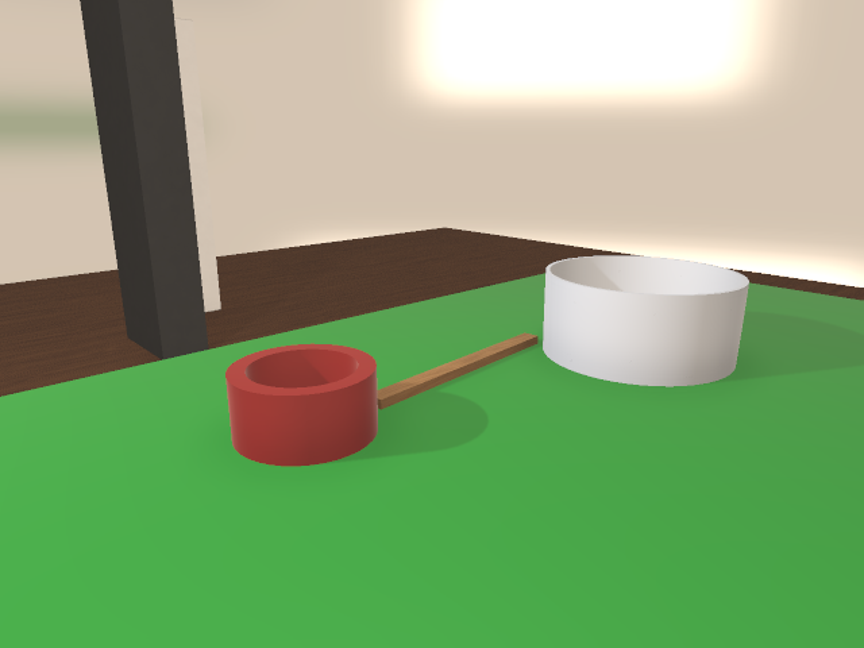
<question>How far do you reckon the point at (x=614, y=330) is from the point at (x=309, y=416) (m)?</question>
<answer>0.269</answer>
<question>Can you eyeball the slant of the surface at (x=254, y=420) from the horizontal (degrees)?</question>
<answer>90</answer>
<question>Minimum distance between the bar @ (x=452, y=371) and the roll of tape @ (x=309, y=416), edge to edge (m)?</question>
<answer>0.010</answer>
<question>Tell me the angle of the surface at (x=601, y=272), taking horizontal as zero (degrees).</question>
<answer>90</answer>
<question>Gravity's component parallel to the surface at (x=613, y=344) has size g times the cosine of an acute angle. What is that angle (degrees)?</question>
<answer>1</answer>
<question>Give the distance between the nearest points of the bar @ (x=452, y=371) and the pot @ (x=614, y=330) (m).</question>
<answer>0.006</answer>
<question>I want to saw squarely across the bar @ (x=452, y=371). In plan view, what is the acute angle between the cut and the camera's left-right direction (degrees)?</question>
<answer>42</answer>
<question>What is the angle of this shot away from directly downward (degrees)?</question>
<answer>74</answer>
